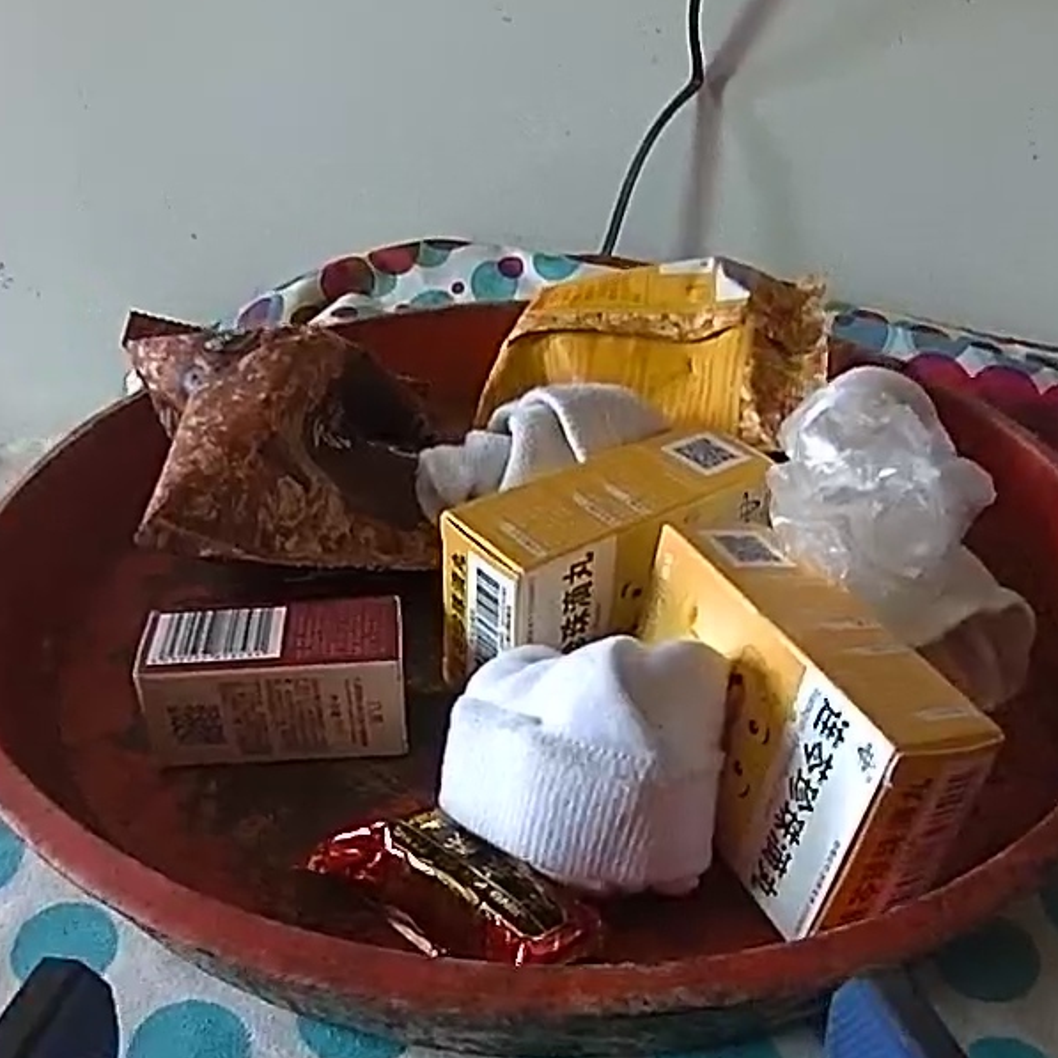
Since the brown packet at <295, 456> won't move, the red sweet wrapper at <454, 892> must go to the left in the image to meet it.
To reach the brown packet at <295, 456>, the yellow packet at <631, 350> would have to move horizontally in the image, toward the left.
Pushing the yellow packet at <631, 350> to the red sweet wrapper at <454, 892> moves it, in depth from the camera, closer
To reach the dark red box at <275, 676>, the rolled white sock at <578, 777> would have to move horizontally in the image, toward the left.
Along the image's vertical axis, the yellow packet at <631, 350> is displaced from the red sweet wrapper at <454, 892> in this direction: up.
